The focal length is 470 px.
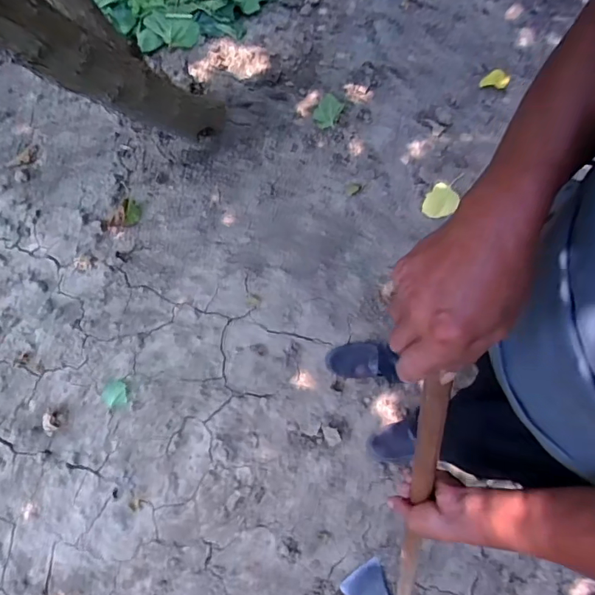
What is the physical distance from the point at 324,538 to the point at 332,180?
1.069m

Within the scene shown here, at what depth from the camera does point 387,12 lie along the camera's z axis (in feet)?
6.043

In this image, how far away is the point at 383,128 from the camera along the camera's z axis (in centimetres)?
162.5

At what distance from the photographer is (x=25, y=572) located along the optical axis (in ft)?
3.972

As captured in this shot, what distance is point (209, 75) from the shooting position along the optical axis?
1668 millimetres

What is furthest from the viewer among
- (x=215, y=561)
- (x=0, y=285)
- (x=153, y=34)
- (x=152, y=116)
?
(x=153, y=34)

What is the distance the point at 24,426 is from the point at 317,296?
89.9 centimetres

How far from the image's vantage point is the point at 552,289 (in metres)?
0.379

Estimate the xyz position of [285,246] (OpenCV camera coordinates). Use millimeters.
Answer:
(-37, -160, 1471)

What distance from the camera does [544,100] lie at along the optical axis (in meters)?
0.353

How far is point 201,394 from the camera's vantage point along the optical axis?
131.5 centimetres

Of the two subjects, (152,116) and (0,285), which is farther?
(0,285)

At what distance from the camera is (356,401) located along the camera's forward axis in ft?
4.368

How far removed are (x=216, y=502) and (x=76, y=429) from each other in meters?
0.440

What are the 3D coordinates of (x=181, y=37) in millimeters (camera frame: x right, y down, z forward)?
(-419, -941, 1708)

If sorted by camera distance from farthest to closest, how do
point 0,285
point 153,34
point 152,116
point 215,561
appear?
point 153,34
point 0,285
point 215,561
point 152,116

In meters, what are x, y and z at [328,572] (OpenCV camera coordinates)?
(0.079, 0.711, 1.220)

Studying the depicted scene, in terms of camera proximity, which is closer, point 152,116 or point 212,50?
point 152,116

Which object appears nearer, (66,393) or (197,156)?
(66,393)

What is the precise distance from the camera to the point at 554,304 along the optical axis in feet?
1.241

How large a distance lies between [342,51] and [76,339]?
1.358m

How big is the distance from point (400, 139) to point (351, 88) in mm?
265

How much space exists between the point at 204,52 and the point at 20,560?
169.1cm
